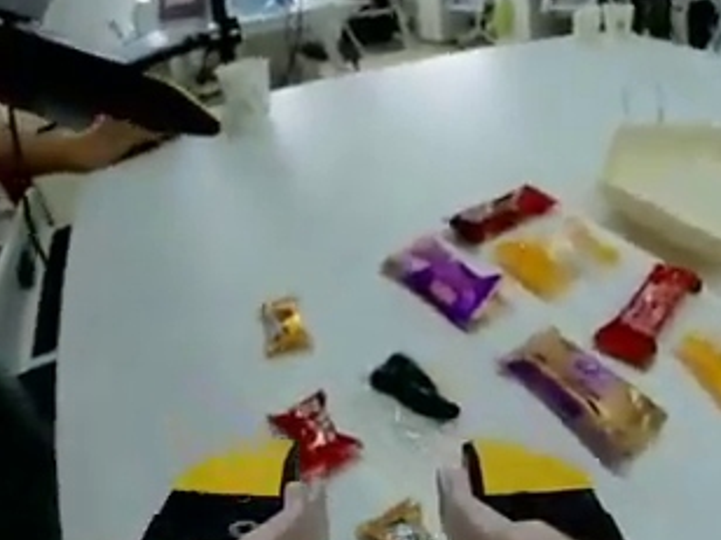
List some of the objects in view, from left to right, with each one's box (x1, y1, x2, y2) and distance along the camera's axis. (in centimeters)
- white paper cup: [218, 56, 269, 131]; 59.3 cm
- gold wrapped candy: [260, 297, 311, 358]; 27.8 cm
- red wrapped candy: [269, 390, 363, 479]; 20.2 cm
- black plastic object: [370, 353, 461, 423]; 23.7 cm
- purple gold snack packet: [384, 238, 503, 330]; 30.4 cm
- red wrapped candy: [449, 185, 557, 245]; 34.9 cm
- gold wrapped candy: [494, 217, 620, 299]; 29.5 cm
- purple gold snack packet: [501, 327, 667, 468]; 19.1 cm
- white paper cup: [571, 5, 604, 42]; 91.4 cm
- red wrapped candy: [595, 264, 702, 369]; 23.9 cm
- white paper cup: [602, 2, 634, 37]; 94.9 cm

